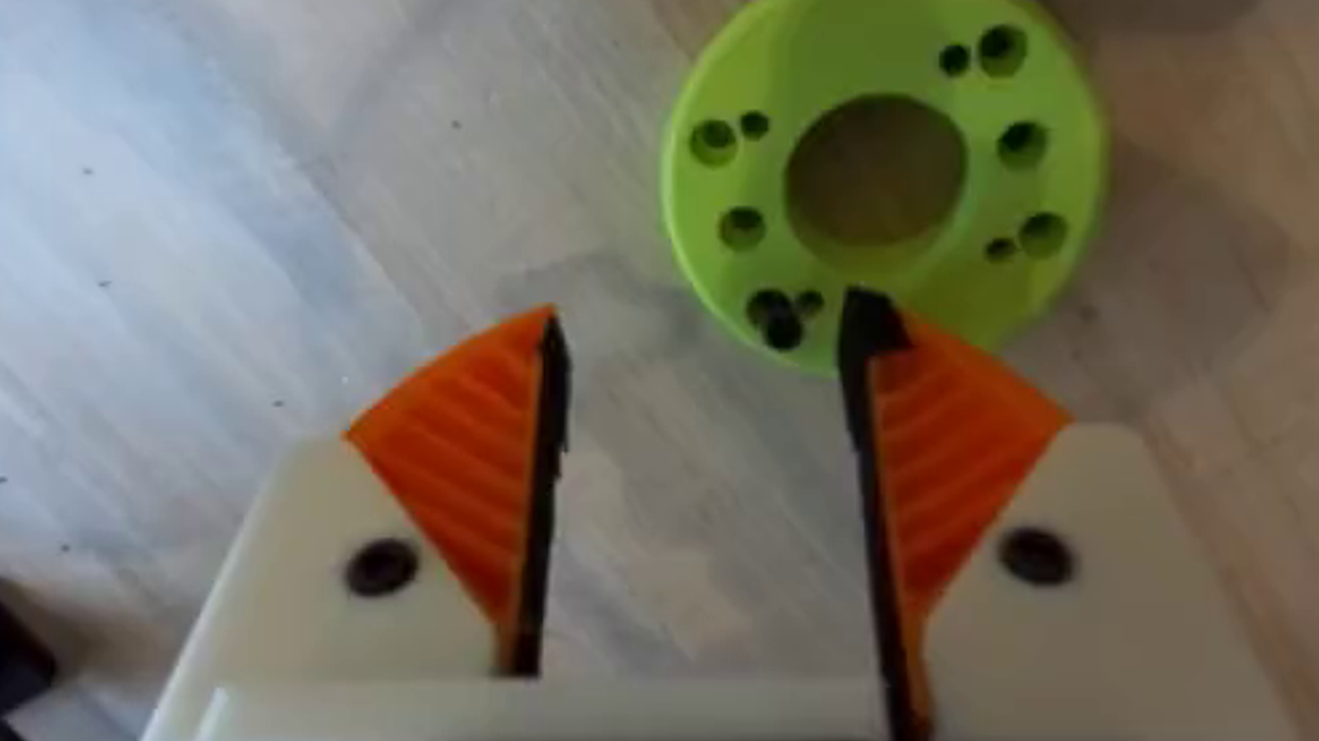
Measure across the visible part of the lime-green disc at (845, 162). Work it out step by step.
True span ≈ 8.8 cm
Edges: (663, 189), (1103, 124)
Apparent span = √((1103 − 663)² + (189 − 124)²) = 445 px
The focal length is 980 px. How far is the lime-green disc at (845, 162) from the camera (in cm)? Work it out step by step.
Distance = focal length × true span / apparent span = 980 × 8.8 / 445 = 19.4 cm
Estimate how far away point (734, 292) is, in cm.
21.2
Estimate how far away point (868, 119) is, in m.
0.212
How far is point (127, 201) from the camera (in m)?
0.242
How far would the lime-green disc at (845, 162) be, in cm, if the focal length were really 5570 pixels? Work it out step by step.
Distance = focal length × true span / apparent span = 5570 × 8.8 / 445 = 110.1 cm
